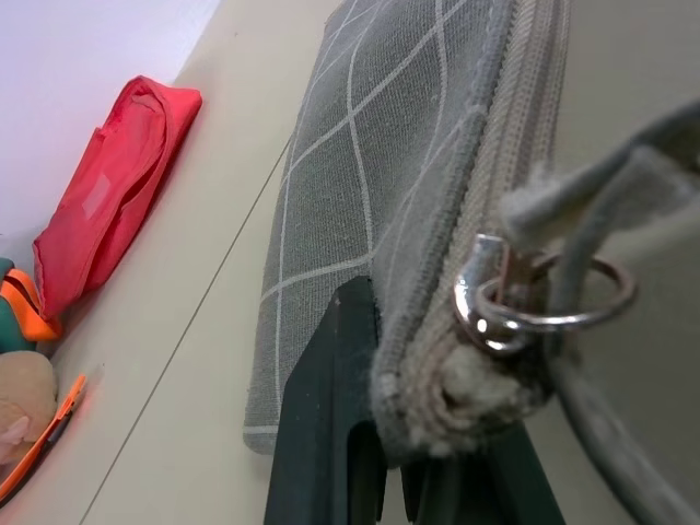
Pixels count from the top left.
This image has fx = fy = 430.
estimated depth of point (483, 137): 2.6 in
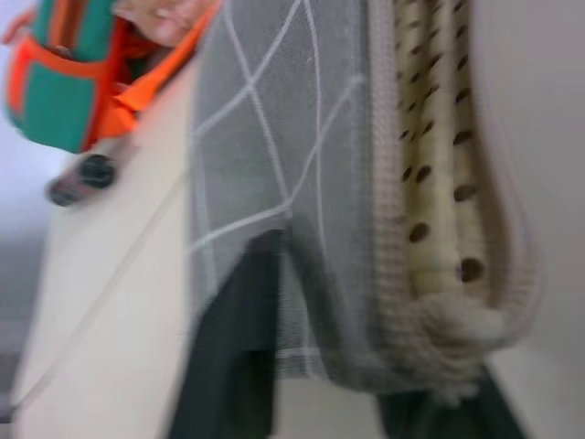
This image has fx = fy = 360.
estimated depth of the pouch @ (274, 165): 4.4 in
